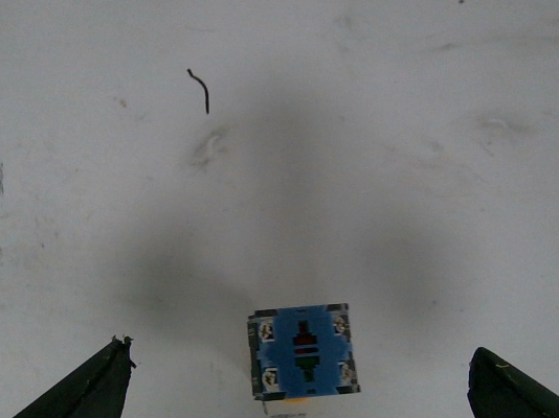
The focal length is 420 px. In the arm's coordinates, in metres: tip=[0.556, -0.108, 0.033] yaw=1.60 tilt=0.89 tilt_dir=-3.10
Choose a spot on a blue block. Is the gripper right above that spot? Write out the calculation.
Blue block: at (304, 351)
Spot straight below the gripper: (283, 360)
Error right in the picture ≈ 0.007 m
Error up in the picture ≈ 0.003 m
Picture right, in the arm's axes = (cos(yaw), sin(yaw)) = (cos(1.60), sin(1.60)) = (-0.029, 1.000)
Picture up, in the arm's axes = (-sin(yaw), cos(yaw)) = (-1.000, -0.029)
Move = error right × picture right + error up × picture up = 0.007 × (-0.029, 1.000) + 0.003 × (-1.000, -0.029) = (-0.003, 0.007) m
New position = tip + move = (0.556, -0.108) + (-0.003, 0.007) = (0.553, -0.101) m
Distance to move = √((-0.003)² + 0.007²) = 0.008 m
Lined up (within 0.02 m)? 0.008 < 0.02, so yes
